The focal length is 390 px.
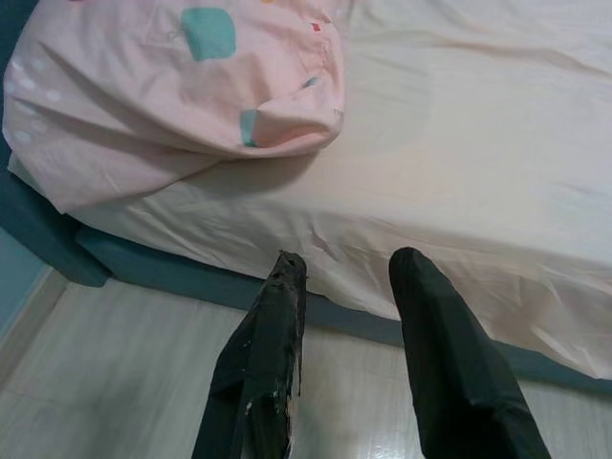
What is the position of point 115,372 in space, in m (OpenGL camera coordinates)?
(-0.385, -0.278, -0.796)

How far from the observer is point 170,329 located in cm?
83.3

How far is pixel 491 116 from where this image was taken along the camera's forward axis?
539mm

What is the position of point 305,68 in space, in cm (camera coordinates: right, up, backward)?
(-0.3, 16.3, -39.1)

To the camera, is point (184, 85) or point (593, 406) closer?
point (184, 85)

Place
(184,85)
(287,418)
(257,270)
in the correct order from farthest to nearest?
(257,270) → (184,85) → (287,418)

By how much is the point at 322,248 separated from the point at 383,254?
75 mm

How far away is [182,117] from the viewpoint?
0.40 metres

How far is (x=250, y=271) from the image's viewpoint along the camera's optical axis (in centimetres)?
57.9

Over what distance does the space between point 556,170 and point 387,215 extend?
0.746 ft

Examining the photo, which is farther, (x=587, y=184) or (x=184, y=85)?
(x=587, y=184)

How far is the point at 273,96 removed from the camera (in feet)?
1.27

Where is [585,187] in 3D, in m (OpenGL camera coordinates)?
(0.338, 0.055, -0.484)

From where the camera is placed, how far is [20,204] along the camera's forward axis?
59.9 centimetres

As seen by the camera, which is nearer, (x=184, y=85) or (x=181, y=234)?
(x=184, y=85)

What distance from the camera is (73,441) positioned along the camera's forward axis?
75.0 cm

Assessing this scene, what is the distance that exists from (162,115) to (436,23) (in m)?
0.48

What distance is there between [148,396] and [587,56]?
3.156 ft

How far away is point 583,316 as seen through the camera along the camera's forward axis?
1.554ft

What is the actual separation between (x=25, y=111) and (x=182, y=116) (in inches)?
7.43

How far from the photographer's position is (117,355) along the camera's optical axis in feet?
2.65

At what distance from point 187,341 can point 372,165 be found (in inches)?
21.97

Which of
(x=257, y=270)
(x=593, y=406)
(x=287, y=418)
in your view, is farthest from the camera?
(x=593, y=406)
